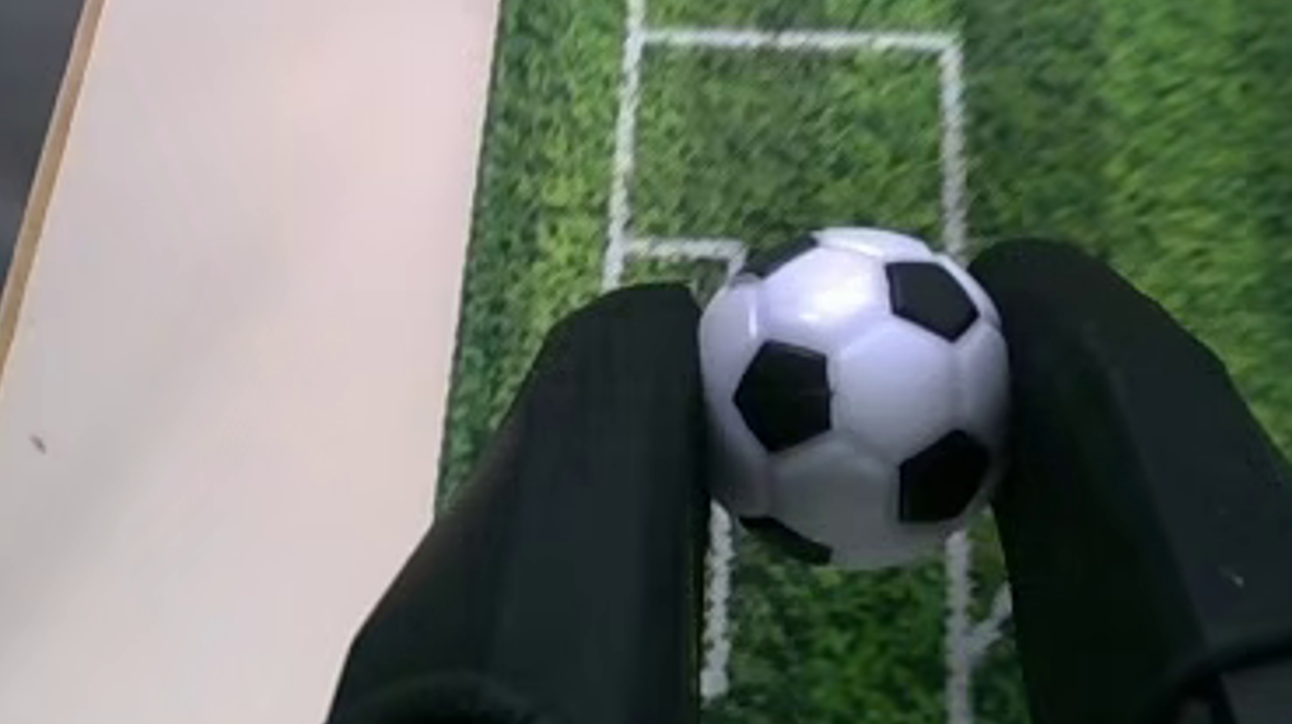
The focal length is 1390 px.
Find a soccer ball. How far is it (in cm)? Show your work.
Pixel: (856, 396)
Endpoints: (852, 229), (852, 568)
Apparent size = 568 − 229 = 339 px
Physical size ≈ 2.2 cm
Distance from the camera = focal length × physical size ÷ apparent size = 1390 × 2.2 ÷ 339 = 9.0 cm
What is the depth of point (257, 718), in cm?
11.8
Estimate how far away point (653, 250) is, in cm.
13.0
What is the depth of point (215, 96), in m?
0.139
